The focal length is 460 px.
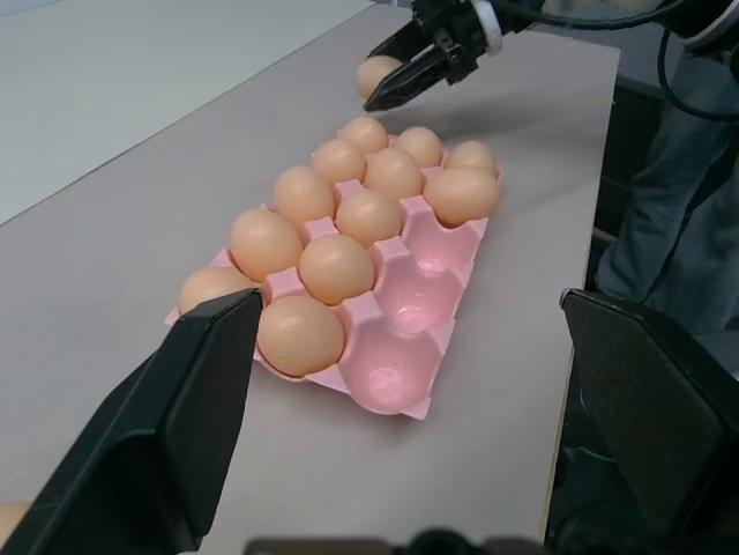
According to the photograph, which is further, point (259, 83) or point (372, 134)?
point (259, 83)

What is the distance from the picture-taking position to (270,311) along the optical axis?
0.686ft

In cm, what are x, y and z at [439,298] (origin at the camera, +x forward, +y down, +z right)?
(25.5, 1.1, 3.9)

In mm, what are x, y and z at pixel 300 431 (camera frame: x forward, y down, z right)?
(214, 72, -33)

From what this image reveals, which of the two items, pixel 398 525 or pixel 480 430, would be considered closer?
pixel 398 525

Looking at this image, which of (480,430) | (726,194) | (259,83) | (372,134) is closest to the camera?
(480,430)

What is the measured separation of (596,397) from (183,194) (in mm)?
317

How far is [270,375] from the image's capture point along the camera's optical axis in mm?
237

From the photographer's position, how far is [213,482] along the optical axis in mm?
73

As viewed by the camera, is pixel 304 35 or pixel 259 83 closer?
pixel 259 83

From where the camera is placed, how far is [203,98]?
1.442 feet

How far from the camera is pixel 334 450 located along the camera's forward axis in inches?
8.22

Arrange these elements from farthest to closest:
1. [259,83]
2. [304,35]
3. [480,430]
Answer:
[304,35], [259,83], [480,430]

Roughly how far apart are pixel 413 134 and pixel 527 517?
0.832 feet

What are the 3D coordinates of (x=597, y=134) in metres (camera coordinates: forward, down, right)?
(0.435, -0.141, 0.220)

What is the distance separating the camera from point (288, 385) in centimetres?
23.3

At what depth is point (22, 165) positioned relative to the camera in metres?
0.344

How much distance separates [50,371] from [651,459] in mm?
258

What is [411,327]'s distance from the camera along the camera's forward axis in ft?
0.838

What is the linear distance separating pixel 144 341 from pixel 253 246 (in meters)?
0.078

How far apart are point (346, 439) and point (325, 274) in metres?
0.081

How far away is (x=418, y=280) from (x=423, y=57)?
0.187 meters

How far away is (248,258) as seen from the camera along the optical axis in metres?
0.243
